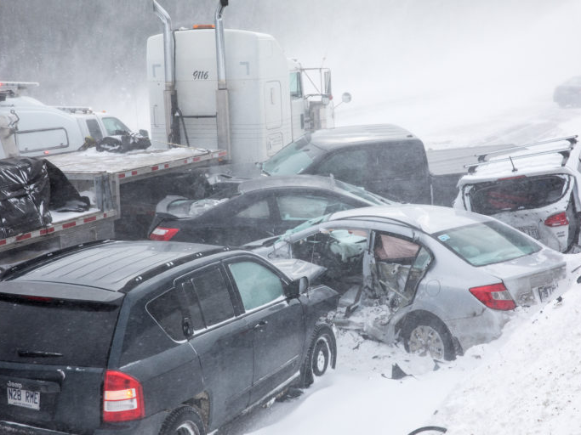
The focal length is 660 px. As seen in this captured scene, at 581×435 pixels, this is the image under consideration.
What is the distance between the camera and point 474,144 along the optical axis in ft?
69.3

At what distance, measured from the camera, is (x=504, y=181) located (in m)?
7.99

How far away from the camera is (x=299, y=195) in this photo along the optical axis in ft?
28.1

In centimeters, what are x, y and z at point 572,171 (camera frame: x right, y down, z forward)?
(331, -54, 772)

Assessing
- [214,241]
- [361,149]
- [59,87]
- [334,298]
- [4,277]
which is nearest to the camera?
[4,277]

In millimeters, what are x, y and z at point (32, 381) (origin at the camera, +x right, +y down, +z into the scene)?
(-1484, 943, 3800)

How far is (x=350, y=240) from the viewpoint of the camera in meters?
7.35

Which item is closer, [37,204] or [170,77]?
[37,204]

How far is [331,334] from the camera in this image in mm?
6092

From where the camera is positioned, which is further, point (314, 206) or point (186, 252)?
point (314, 206)

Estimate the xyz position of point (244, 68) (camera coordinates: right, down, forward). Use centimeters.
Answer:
(-87, -282, 1246)

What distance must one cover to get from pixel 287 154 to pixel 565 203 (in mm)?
4814

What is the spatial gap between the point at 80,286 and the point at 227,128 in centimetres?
868

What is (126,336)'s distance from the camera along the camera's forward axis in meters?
3.86

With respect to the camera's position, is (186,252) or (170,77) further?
(170,77)

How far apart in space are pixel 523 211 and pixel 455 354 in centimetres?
288

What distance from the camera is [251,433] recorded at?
4740 mm

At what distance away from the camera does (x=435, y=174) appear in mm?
10935

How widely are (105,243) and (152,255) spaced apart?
75cm

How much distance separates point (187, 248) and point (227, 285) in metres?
0.46

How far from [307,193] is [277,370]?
12.2ft

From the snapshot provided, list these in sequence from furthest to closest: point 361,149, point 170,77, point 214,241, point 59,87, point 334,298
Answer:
1. point 59,87
2. point 170,77
3. point 361,149
4. point 214,241
5. point 334,298

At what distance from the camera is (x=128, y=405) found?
377 cm
